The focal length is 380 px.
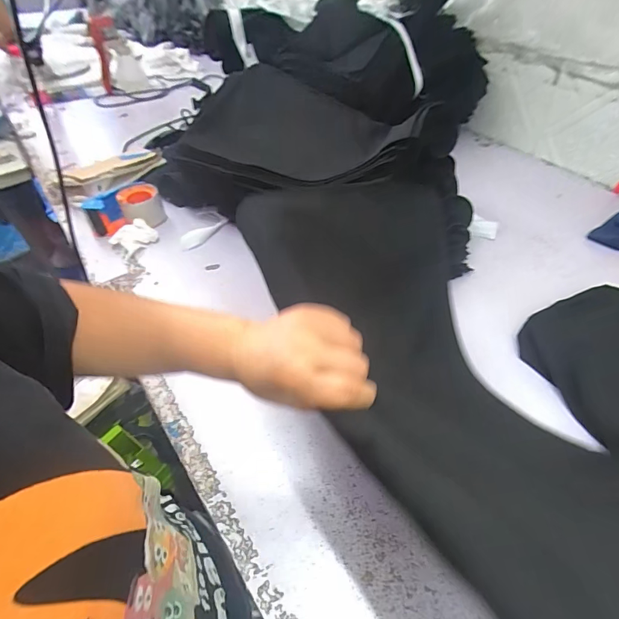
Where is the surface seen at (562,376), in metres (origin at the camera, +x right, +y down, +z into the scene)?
(0.406, 0.107, 0.573)

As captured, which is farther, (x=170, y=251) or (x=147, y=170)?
(x=147, y=170)

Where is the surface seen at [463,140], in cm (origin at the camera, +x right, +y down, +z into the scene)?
(53.1, -56.9, 132.9)

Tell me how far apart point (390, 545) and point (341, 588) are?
0.239 ft

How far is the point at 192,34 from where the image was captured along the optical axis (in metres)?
1.90

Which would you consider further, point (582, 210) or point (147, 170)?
point (147, 170)

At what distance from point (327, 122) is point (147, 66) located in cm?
133.9

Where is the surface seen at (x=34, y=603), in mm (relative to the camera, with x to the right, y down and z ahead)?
(-105, 113, 144)

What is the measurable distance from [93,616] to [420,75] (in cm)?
135.6

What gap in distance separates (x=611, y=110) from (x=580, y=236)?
412 millimetres

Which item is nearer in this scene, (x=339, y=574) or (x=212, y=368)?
(x=212, y=368)

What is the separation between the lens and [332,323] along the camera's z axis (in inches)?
11.76

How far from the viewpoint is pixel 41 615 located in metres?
0.14

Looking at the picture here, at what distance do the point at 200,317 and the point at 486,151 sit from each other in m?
1.21

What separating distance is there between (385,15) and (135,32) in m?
1.42

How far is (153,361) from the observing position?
0.35 meters

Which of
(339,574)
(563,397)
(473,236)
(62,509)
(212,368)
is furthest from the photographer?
(473,236)

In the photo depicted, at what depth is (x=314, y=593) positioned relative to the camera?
1.280 ft

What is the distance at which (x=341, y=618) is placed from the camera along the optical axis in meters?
0.37

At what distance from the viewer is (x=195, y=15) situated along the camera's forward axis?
72.24 inches

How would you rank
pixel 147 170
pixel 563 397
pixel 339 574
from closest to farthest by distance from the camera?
1. pixel 339 574
2. pixel 563 397
3. pixel 147 170

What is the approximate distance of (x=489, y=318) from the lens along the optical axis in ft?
2.22

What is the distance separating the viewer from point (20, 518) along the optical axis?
15.7 centimetres
